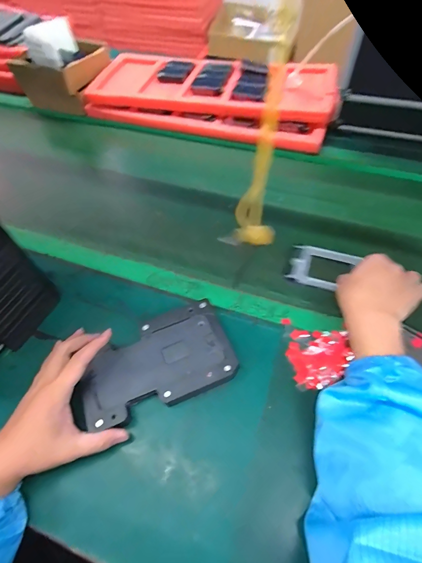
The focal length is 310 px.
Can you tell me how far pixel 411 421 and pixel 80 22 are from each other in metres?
2.505

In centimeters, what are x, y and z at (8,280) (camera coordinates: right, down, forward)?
(-25.2, -0.2, 39.1)

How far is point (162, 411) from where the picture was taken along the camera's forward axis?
1.289 feet

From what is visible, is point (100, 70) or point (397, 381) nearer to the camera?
point (397, 381)

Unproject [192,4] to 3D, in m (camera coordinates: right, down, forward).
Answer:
(-0.104, -1.573, 1.790)

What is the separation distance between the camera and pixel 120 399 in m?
0.379

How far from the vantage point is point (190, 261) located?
0.530m

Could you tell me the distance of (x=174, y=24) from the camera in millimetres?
1876

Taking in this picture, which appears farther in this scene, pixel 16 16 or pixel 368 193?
pixel 16 16

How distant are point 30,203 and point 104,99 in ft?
1.022

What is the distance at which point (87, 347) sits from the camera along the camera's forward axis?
37.3 cm

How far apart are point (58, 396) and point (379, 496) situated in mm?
325

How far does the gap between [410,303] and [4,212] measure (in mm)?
760

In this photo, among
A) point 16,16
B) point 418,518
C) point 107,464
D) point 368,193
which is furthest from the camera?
point 16,16

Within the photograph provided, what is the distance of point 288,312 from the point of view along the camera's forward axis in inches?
17.83

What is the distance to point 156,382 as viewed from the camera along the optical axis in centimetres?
39.0

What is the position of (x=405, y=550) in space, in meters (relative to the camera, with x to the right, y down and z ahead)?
(0.142, 0.195, 0.229)

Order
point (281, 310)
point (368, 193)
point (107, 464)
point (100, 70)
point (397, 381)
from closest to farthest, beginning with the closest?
1. point (397, 381)
2. point (107, 464)
3. point (281, 310)
4. point (368, 193)
5. point (100, 70)

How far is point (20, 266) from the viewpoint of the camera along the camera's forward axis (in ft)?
1.310

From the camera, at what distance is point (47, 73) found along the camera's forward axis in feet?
2.386

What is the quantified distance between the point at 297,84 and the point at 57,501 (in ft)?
2.801

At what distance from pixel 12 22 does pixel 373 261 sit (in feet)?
3.835

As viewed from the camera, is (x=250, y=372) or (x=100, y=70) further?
(x=100, y=70)
